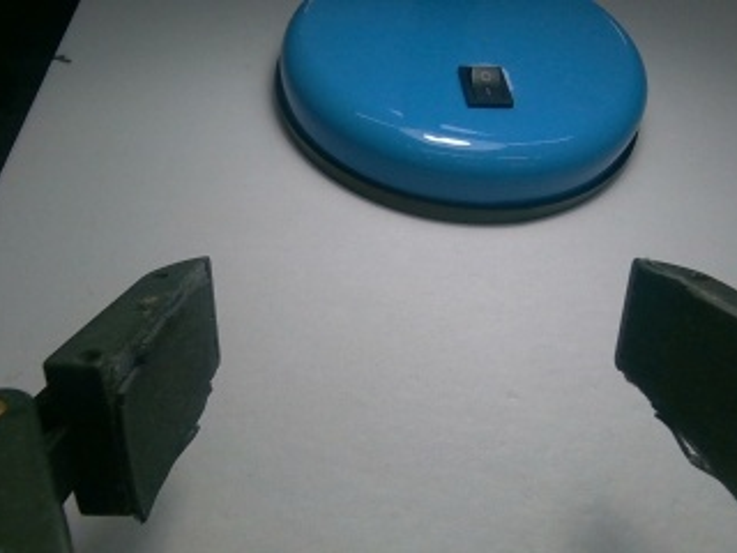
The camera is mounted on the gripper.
From the viewpoint of this photo, pixel (362, 187) is 0.166 m away.
The direct distance between pixel (362, 187) and pixel (38, 208) works out to 0.105 m.
The picture puts pixel (712, 40) at a depth of 0.241 m.
Of pixel (563, 505) and pixel (38, 208), the camera is farther from pixel (38, 208).
As the crow flies, pixel (436, 199) to pixel (563, 505) is 0.093 m.
